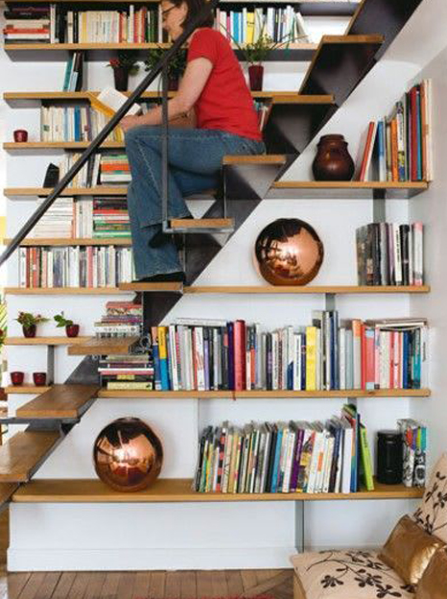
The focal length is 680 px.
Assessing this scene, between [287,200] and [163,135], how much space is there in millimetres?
1103

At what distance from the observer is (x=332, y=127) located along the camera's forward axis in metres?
3.56

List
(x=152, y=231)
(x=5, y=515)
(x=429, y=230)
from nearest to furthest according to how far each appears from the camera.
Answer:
(x=152, y=231) < (x=429, y=230) < (x=5, y=515)

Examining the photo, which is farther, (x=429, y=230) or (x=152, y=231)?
(x=429, y=230)

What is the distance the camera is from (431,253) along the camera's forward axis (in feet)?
10.7

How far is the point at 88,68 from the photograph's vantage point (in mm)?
3547

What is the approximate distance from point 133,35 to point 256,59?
63cm

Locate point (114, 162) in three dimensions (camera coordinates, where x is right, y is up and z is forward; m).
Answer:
(-0.54, 0.68, 3.38)

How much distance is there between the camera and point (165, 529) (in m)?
3.48

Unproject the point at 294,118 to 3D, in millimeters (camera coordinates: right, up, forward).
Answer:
(304, 779, 2941)

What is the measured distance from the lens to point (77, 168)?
8.85 feet

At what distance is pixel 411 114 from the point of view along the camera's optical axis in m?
3.30

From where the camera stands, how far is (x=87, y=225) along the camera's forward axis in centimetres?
338

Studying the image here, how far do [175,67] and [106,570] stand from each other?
2538 millimetres

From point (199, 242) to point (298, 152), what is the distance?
619 mm

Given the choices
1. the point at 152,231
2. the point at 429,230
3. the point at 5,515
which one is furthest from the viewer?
the point at 5,515

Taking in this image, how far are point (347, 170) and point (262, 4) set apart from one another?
0.96 m

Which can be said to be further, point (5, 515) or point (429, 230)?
point (5, 515)

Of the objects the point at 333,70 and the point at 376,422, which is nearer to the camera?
the point at 333,70

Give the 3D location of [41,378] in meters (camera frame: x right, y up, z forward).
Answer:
(-0.90, -0.39, 3.36)

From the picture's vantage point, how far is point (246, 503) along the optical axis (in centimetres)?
352

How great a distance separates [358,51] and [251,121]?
513 millimetres

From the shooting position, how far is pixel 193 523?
350 cm
